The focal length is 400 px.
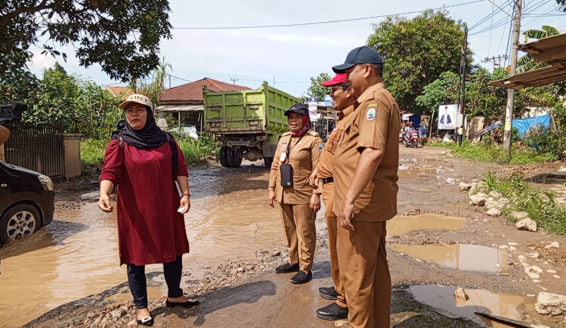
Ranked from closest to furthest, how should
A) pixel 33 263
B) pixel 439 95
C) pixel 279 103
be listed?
pixel 33 263 → pixel 279 103 → pixel 439 95

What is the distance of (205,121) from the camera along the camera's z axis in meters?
12.7

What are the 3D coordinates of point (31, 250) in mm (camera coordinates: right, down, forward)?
(-3124, 1073, 4941)

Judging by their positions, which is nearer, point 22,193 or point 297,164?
point 297,164

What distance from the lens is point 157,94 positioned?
49.2ft

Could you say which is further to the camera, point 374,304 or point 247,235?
point 247,235

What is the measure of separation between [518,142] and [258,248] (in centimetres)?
1654

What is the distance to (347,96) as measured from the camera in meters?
2.96

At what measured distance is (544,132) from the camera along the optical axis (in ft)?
51.6

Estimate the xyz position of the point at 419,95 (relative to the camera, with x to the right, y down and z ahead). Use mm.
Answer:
(9755, -4884, 28438)

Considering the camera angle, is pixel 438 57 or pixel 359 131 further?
pixel 438 57

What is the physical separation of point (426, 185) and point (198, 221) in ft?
19.2

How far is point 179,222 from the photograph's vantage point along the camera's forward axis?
307 cm

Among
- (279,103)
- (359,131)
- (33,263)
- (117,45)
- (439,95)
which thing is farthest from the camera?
(439,95)

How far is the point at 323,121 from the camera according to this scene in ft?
116

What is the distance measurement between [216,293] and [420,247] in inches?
101

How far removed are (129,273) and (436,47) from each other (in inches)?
1102

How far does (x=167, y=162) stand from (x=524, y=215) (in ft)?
16.8

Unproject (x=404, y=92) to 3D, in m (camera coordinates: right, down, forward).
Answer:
(8.53, -5.02, 27.81)

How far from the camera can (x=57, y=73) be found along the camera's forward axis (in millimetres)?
14617

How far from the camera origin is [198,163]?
48.2 feet

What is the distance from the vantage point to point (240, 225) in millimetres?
6309

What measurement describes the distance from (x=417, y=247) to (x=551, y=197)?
280cm
